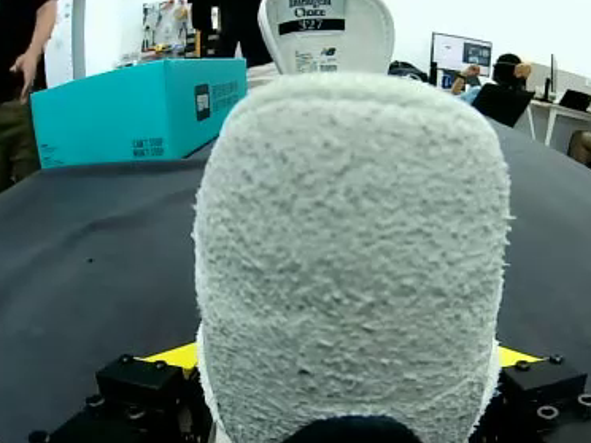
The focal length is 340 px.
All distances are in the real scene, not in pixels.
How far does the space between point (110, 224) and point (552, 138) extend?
3.629 meters

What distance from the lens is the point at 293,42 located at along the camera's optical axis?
15.7 cm

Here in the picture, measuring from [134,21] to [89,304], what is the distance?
382.3 cm

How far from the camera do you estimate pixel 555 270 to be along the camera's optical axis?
0.593ft

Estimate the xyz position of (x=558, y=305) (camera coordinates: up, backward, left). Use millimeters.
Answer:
(-52, -150, -154)

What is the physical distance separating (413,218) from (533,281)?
187 mm

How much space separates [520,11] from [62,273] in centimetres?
379.5

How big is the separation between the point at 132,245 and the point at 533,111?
10.926 ft

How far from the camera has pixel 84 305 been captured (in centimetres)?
17.5

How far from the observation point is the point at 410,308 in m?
0.050

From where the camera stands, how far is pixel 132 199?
32.5 cm

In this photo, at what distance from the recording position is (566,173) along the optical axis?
37.4 cm

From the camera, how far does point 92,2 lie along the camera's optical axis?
7.916 feet

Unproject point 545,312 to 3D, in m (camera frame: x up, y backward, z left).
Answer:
(-0.054, -0.148, -0.141)

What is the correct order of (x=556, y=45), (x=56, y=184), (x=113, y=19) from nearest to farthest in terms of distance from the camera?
(x=56, y=184) → (x=556, y=45) → (x=113, y=19)

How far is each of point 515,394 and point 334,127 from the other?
0.070 meters

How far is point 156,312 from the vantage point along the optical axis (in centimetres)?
17.4

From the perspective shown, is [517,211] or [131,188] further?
[131,188]

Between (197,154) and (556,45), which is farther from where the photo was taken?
(556,45)

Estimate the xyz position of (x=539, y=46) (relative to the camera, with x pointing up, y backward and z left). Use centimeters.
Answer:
(179.2, -237.8, -239.4)

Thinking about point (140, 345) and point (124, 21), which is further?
point (124, 21)

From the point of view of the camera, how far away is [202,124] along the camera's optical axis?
504 mm

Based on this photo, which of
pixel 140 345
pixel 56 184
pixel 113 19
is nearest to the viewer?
pixel 140 345
